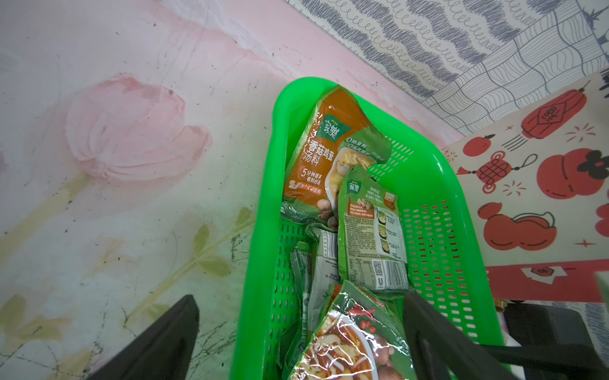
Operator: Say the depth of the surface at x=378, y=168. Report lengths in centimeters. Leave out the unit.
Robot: 30.4
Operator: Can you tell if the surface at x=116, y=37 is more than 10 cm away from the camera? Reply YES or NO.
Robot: YES.
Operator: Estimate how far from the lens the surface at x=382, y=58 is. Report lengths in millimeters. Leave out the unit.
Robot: 495
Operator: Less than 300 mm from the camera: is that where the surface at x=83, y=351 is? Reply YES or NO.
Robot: YES.
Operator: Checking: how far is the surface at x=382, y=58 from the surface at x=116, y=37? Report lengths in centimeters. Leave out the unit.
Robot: 48.7
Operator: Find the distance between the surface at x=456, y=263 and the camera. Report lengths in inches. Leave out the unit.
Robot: 9.8
